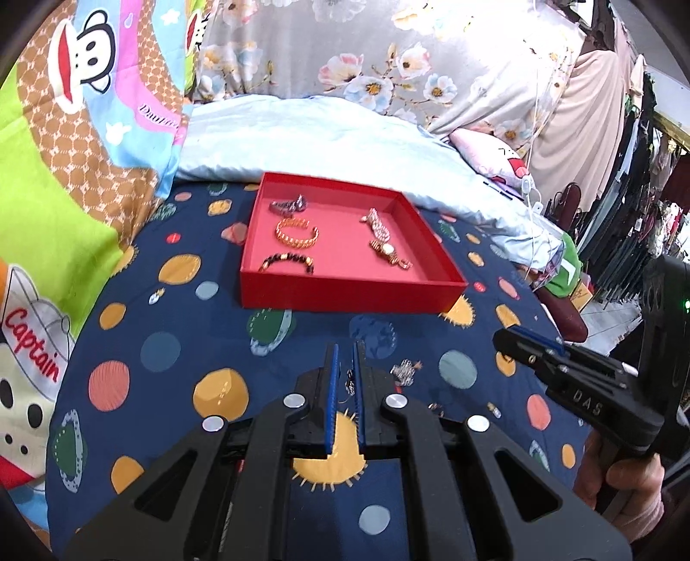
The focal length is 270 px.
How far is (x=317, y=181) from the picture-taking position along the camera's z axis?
411 mm

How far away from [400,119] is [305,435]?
136.9 cm

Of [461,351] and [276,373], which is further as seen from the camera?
[461,351]

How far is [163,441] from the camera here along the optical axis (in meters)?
0.134

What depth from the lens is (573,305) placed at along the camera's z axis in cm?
106.5

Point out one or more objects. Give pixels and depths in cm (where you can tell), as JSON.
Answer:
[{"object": "sparkly brooch", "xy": [403, 370], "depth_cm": 24.2}, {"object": "silver watch", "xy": [288, 204], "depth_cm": 39.9}, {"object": "cartoon blanket", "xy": [78, 129]}, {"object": "red tray", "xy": [345, 293], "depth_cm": 25.3}, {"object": "gold watch", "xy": [389, 252], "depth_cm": 35.6}, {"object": "pale blue pillow", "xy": [328, 133], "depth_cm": 70.3}]

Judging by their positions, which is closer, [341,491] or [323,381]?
[323,381]

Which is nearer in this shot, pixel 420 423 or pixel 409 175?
pixel 420 423

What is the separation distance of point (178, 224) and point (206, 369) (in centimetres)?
23.1

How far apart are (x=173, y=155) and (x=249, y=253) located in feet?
0.982

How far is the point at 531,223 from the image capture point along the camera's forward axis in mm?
694

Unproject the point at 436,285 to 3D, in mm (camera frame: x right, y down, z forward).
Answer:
(96, 6, 268)

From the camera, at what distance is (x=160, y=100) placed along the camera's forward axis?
393 millimetres

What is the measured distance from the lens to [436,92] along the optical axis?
978 mm

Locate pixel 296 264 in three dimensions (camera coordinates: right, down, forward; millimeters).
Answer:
(-58, -19, 310)

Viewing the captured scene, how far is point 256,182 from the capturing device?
435mm

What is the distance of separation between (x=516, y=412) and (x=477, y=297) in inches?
7.13

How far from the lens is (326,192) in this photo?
426 millimetres
